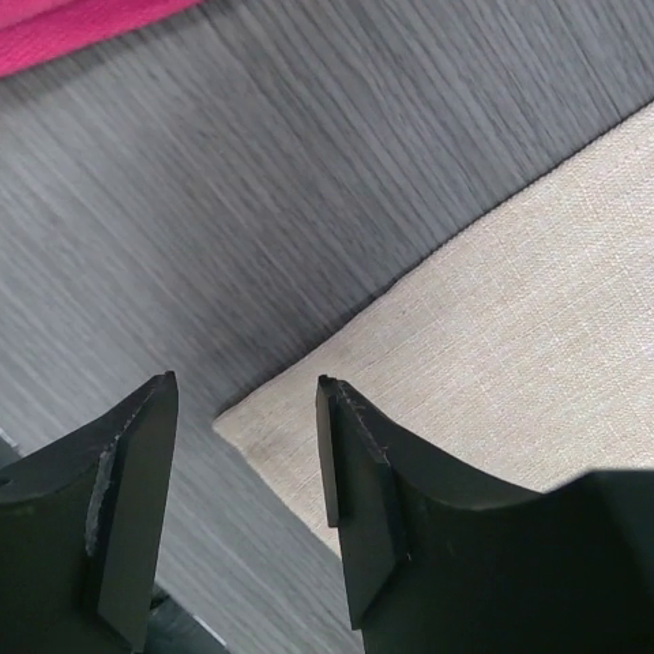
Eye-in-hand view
| fingertip-to-pink cloth at (8, 34) distance | 10 centimetres |
